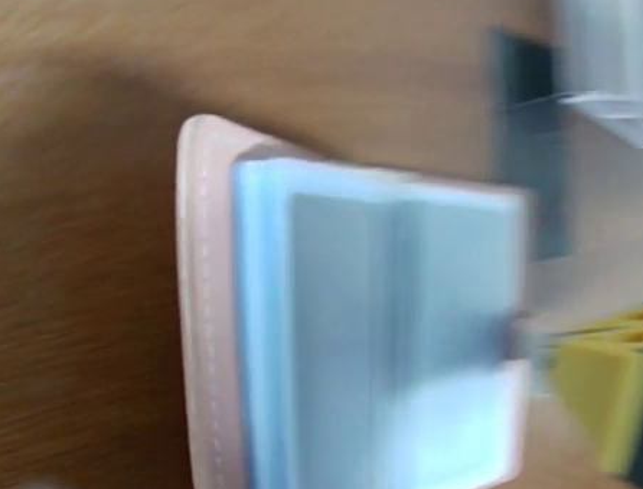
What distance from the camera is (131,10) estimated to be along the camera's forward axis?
118mm

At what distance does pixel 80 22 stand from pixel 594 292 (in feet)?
0.74

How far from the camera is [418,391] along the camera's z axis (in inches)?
6.31

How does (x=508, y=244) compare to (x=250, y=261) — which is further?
(x=508, y=244)

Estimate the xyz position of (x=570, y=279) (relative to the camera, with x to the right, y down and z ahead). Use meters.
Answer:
(0.100, 0.013, 0.231)

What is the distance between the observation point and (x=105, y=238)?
0.12 metres

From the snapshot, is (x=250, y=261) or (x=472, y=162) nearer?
(x=250, y=261)

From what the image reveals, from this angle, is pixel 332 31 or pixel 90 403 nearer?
pixel 90 403

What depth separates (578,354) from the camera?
0.489 ft

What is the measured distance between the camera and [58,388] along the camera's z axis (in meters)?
0.11

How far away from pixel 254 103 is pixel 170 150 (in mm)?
24

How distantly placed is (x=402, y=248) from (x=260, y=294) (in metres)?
0.07

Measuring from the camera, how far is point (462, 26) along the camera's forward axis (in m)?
0.18

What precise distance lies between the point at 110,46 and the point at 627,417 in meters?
0.14

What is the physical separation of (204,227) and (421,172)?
0.10 metres

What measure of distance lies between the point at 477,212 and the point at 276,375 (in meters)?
0.10

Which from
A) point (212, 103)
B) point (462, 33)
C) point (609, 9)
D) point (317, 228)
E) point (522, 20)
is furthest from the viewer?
point (609, 9)

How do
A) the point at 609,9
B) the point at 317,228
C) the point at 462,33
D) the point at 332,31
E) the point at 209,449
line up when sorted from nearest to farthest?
the point at 209,449
the point at 317,228
the point at 332,31
the point at 462,33
the point at 609,9

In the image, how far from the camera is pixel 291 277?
98mm

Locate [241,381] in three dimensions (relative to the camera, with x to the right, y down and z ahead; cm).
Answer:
(-1.2, 2.0, 8.9)

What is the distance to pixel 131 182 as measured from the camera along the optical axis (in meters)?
0.12

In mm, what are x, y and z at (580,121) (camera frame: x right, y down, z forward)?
(108, -53, 234)

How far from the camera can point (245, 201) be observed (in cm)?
9.1
